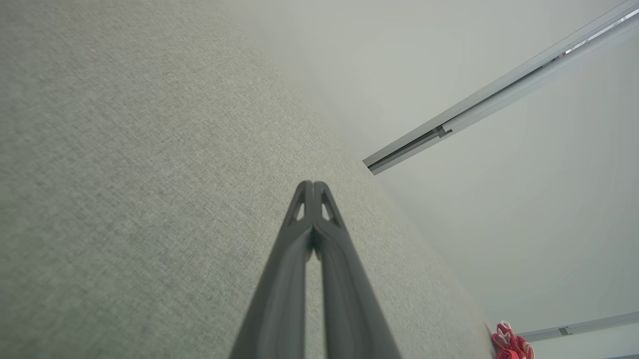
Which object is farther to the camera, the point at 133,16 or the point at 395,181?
the point at 395,181

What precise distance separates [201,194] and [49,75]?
0.108m

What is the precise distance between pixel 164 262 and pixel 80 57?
5.57 inches

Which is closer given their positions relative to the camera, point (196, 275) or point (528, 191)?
point (196, 275)

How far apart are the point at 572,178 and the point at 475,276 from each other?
0.469 metres

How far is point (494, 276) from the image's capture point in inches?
35.05

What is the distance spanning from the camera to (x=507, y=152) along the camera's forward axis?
0.667 meters

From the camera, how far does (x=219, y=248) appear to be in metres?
0.154

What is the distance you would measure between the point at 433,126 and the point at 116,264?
0.709m

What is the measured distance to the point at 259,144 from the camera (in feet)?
0.764

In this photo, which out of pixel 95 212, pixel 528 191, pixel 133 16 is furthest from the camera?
pixel 528 191

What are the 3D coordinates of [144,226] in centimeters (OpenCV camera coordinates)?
(-9.5, 3.0, 13.0)

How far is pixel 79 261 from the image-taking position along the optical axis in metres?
0.105

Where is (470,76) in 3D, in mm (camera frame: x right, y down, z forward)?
(363, -229, 587)

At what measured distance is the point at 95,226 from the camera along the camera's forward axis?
11.5cm

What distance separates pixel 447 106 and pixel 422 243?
0.391 metres

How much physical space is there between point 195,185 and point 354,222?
0.598 ft

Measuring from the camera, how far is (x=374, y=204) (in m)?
0.362

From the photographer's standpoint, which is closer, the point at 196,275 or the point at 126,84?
the point at 196,275

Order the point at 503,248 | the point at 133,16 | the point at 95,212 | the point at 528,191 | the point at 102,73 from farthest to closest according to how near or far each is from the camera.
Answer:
the point at 503,248
the point at 528,191
the point at 133,16
the point at 102,73
the point at 95,212

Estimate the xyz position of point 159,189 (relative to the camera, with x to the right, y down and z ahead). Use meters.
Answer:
(-0.097, 0.011, 0.144)

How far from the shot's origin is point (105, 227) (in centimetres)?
11.7

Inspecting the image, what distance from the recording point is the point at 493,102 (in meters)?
0.613
